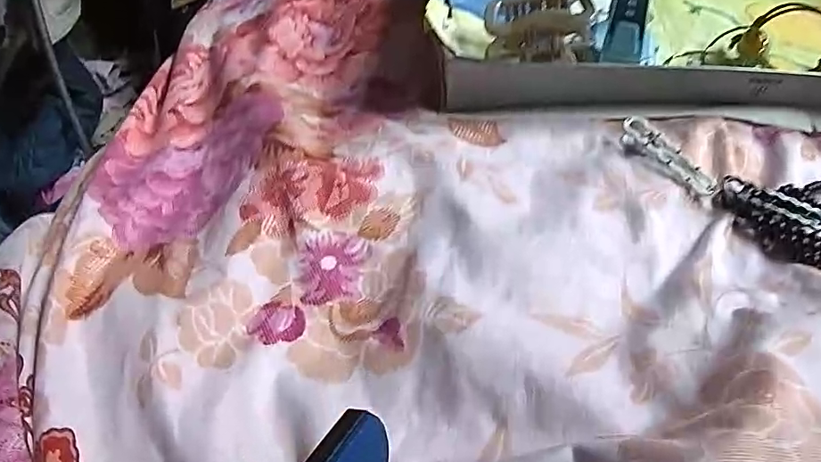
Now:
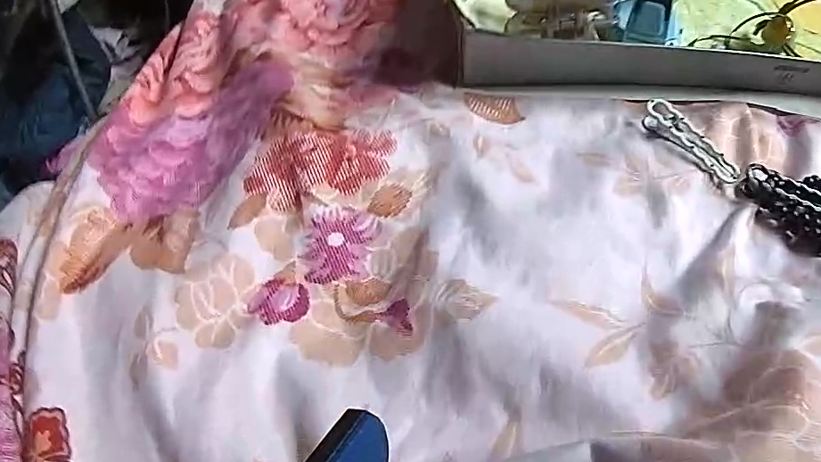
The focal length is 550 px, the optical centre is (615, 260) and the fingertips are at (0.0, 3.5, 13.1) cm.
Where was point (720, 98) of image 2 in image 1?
[696, 113]
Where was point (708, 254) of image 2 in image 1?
[685, 265]
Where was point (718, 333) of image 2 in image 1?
[695, 339]
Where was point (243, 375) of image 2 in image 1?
[244, 396]
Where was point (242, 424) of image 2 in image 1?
[242, 445]
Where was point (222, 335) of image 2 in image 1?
[223, 356]
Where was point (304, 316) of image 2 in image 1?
[301, 336]
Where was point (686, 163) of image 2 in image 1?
[663, 178]
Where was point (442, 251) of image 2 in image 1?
[430, 271]
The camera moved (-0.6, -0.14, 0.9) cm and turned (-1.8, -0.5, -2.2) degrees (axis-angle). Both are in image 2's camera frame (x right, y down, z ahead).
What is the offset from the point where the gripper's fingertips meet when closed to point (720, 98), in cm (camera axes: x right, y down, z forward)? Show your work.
In image 1: (696, 113)
Lens distortion: too large to triangulate
Depth ~ 29.4 cm
Right of the camera ~ 5.9 cm
Down from the camera ~ -9.1 cm
From the fingertips = (right, down, depth) - fingertips = (5.9, -9.1, 29.4) - (0.0, 3.5, 13.1) = (5.9, -12.6, 16.3) cm
Between the fingers? no
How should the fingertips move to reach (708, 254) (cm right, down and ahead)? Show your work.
In image 1: (685, 265)
Lens distortion: small
Without the rotation = (685, 265) rotated by (1.8, 0.5, 2.2) degrees = (690, 250)
Disparity in x = 690 - 708 = -18 px
Pixels from centre = 690 - 615 = 75 px
Depth = (focal length * move right - pixels from centre * move ahead) / disparity = (550 * (-0.6) - 75 * 0.9) / (-18) = (-330 - 67.5) / (-18) = -397.5 / (-18) = 22.1 cm
Right of the camera = (x - centre x) * depth / focal length = (708 - 615) * 22.1 / 550 = 3.7 cm
Down from the camera = (y - centre y) * depth / focal length = (254 - 260) * 22.1 / 550 = -0.2 cm
From the fingertips = (right, down, depth) - fingertips = (3.7, -0.2, 22.1) - (0.0, 3.5, 13.1) = (3.7, -3.7, 9.0) cm
Between the fingers? no
